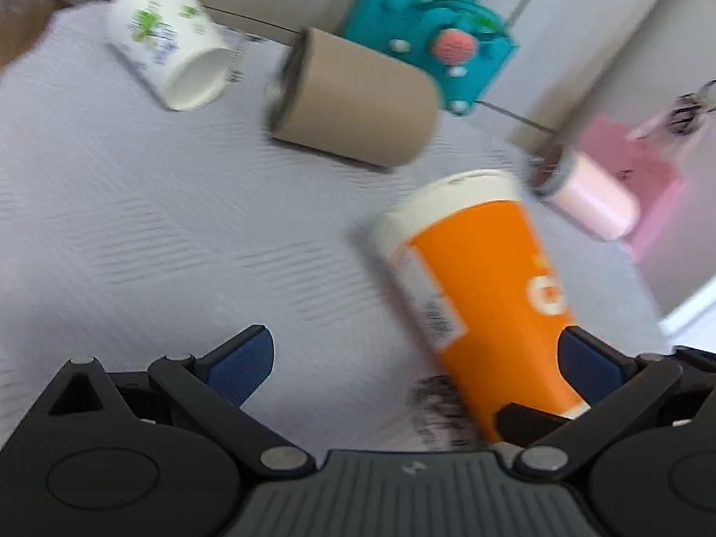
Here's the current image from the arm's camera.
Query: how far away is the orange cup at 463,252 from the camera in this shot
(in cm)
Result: Maybe 19.9 centimetres.
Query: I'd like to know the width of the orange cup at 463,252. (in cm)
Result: 6.8 centimetres, roughly.
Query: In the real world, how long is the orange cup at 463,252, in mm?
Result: It's 111 millimetres long.
